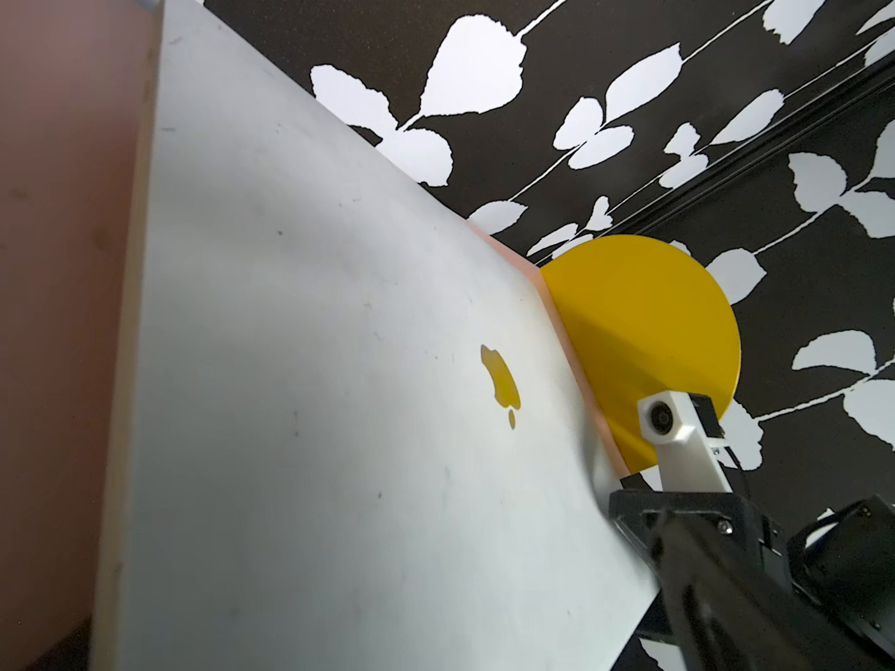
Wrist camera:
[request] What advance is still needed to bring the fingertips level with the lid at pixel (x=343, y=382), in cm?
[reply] Close to 3.6 cm.
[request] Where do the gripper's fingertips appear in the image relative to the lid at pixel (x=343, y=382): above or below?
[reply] In the image, the gripper's fingertips are below the lid at pixel (x=343, y=382).
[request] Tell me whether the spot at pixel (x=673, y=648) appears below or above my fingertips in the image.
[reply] The spot at pixel (x=673, y=648) appears below the fingertips in the image.
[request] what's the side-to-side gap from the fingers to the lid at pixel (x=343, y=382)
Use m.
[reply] 0.030 m left.
